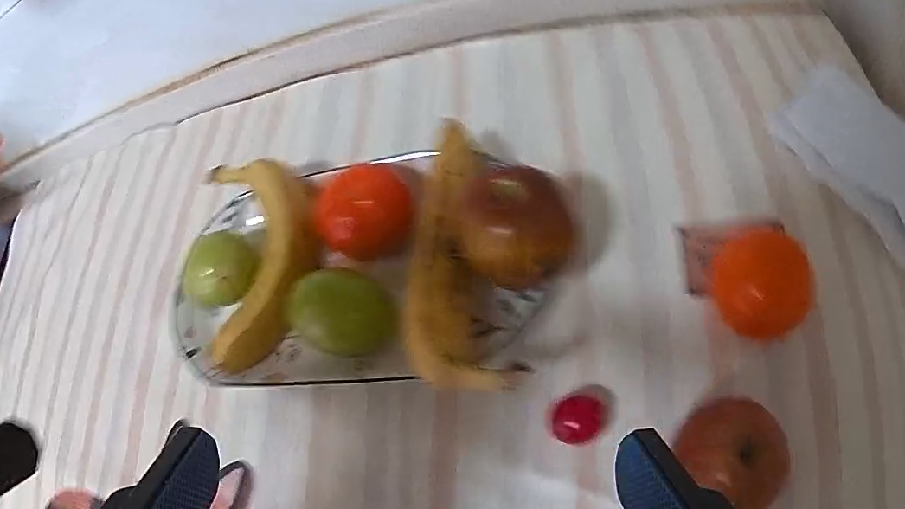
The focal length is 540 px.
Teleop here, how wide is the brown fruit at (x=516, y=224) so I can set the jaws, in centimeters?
6 cm
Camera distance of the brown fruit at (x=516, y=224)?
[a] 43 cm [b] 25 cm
b
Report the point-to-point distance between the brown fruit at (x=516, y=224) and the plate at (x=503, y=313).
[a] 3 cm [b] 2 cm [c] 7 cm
c
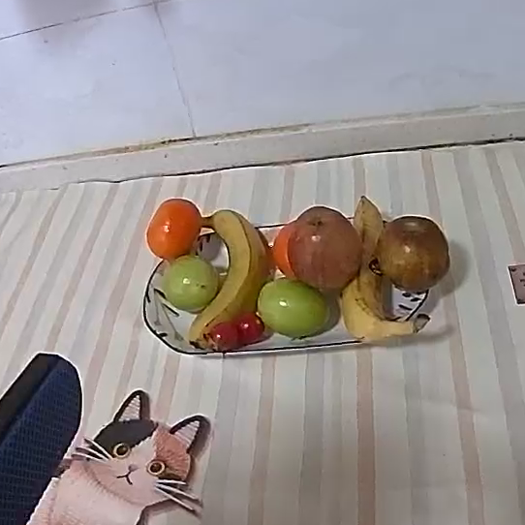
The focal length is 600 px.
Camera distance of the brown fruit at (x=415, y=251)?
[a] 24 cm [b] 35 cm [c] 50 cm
c
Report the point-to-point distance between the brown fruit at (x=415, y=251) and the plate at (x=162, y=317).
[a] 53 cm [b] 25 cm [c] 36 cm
b
